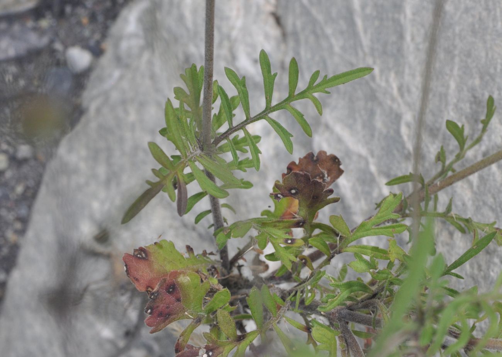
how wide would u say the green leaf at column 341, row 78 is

~0.3 cm

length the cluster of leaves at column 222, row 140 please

~9.6 cm

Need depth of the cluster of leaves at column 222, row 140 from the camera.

~24.6 cm

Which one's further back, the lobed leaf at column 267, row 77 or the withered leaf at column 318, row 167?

the withered leaf

